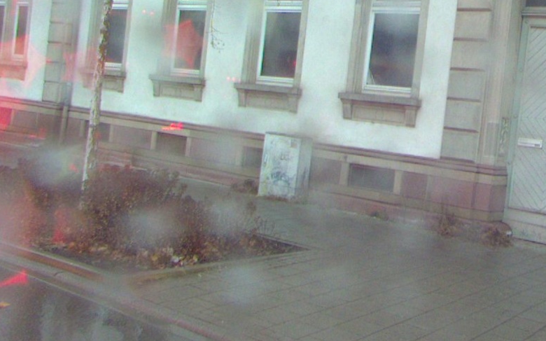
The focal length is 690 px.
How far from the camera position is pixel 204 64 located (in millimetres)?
13569

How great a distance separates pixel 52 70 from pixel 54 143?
62.1 inches

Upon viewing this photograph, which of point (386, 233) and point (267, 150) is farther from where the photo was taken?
point (267, 150)

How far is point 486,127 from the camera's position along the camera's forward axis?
31.2 feet

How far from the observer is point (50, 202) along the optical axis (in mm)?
7796

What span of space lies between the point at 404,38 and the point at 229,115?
153 inches

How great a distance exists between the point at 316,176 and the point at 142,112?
4.76 meters

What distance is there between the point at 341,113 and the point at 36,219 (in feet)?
17.2

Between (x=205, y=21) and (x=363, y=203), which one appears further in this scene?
(x=205, y=21)

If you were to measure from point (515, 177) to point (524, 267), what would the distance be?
2.27 meters

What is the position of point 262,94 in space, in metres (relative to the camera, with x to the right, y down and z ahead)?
(-0.15, -1.30, 12.50)

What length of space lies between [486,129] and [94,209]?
5246 millimetres

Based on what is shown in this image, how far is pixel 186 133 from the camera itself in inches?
544

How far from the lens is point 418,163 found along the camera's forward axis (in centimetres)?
1024

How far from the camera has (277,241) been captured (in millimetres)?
8093

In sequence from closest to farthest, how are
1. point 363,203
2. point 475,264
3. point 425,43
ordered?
point 475,264
point 425,43
point 363,203

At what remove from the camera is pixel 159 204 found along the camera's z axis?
322 inches

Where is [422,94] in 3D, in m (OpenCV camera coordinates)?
(2.26, -1.11, 10.22)

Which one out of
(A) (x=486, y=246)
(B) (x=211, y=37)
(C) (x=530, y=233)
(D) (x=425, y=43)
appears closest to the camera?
(A) (x=486, y=246)

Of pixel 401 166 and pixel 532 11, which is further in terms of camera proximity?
pixel 401 166

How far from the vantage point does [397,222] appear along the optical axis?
33.5 ft

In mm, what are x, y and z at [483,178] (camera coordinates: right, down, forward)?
(2980, 123, 9476)

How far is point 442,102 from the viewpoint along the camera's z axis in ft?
32.8
